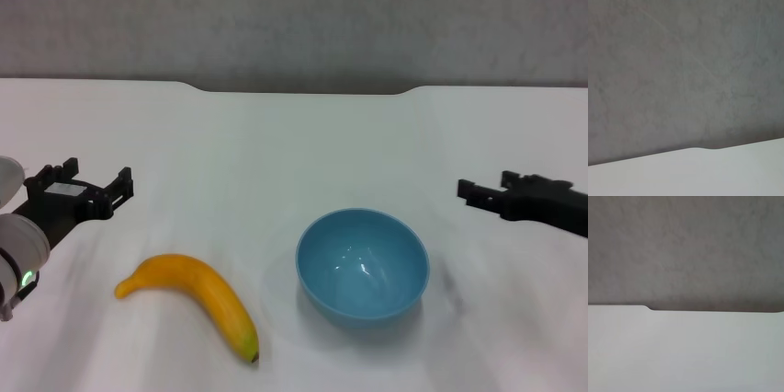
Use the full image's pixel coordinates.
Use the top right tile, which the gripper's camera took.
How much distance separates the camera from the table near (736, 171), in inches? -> 17.8 inches.
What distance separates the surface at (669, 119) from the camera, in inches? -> 21.0 inches.
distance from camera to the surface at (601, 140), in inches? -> 20.5 inches.
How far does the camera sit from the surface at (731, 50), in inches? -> 20.1 inches.
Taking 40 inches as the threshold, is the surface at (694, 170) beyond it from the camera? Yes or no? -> No.
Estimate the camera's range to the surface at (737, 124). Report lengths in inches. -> 22.3 inches.
